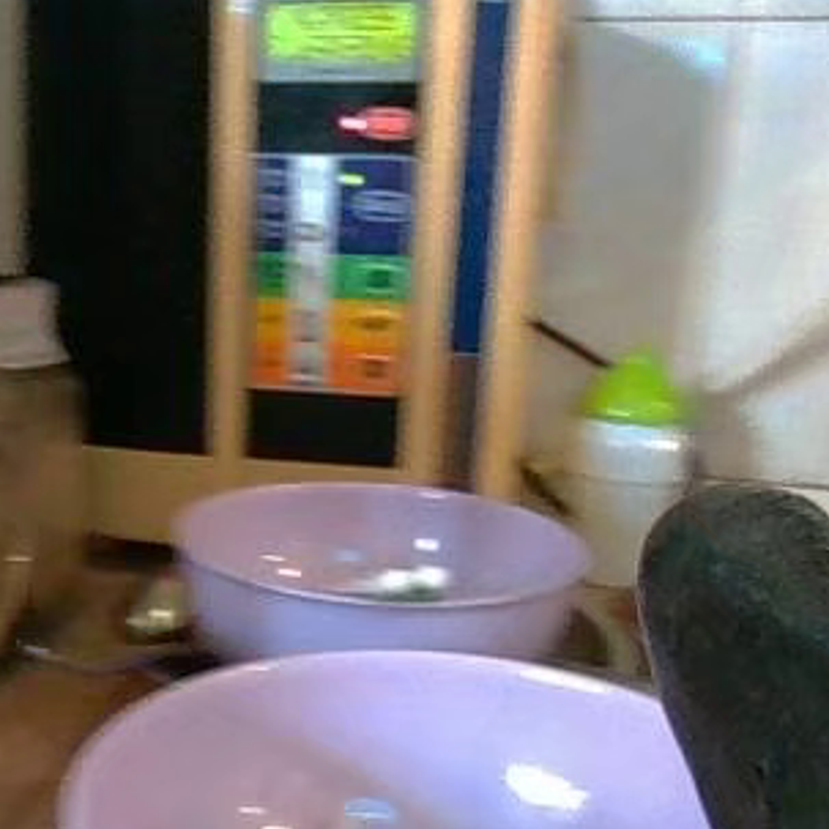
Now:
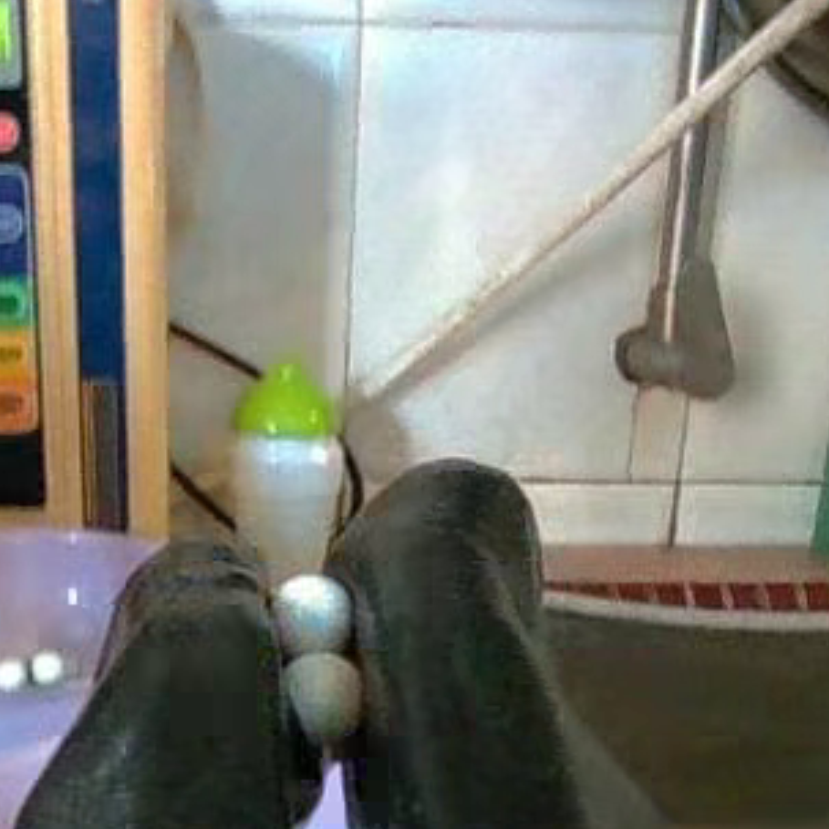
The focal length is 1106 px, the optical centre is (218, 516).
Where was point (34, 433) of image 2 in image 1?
[398, 399]
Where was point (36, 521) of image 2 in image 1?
[393, 478]
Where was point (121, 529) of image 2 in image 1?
[473, 492]
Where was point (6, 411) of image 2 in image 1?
[376, 376]
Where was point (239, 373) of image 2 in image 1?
[583, 362]
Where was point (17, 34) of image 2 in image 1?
[419, 35]
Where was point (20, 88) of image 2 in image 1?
[416, 84]
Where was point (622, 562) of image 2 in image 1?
out of view
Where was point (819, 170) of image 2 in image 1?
out of view
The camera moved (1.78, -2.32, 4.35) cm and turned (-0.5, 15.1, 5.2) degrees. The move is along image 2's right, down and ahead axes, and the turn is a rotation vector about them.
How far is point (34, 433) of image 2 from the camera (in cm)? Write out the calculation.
Same point in image 1: (398, 399)
Lens distortion: small
Corrected for the turn = (398, 399) rotated by (0.5, -15.1, -5.2) degrees = (93, 387)
Disparity in x = 93 - 34 = 59 px
Pixels from centre = 93 - 218 = -125 px
Depth = (focal length · move right - pixels from centre · move ahead) / disparity = (1106 · 1.78 - (-125) · 4.35) / 59 = (1968.68 - (-543.75)) / 59 = 2512.43 / 59 = 42.6 cm
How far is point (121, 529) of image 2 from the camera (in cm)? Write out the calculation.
Same point in image 1: (473, 492)
Lens distortion: small
Corrected for the turn = (473, 492) rotated by (0.5, -15.1, -5.2) degrees = (174, 474)
Disparity in y = 474 - 529 = -55 px
Pixels from centre = 474 - 516 = -42 px
Depth = (focal length · move down - pixels from centre · move ahead) / disparity = (1106 · (-2.32) - (-42) · 4.35) / (-55) = (-2565.92 - (-182.7)) / (-55) = -2383.22 / (-55) = 43.3 cm
